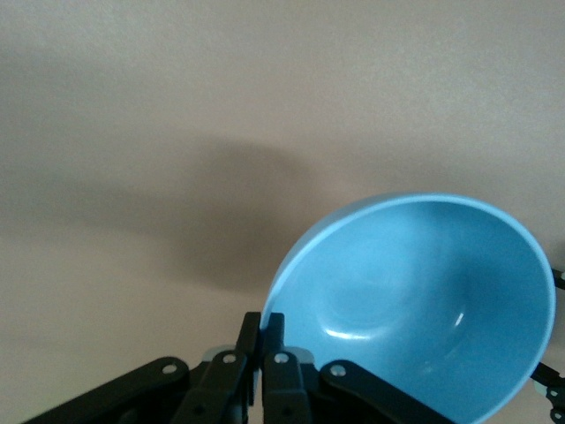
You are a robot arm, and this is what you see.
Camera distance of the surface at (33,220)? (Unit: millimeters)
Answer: 289
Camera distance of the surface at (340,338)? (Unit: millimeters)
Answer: 196
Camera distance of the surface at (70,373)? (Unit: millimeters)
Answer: 348
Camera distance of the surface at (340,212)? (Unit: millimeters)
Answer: 144
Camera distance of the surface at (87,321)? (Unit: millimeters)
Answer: 327
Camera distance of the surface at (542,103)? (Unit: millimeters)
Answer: 275
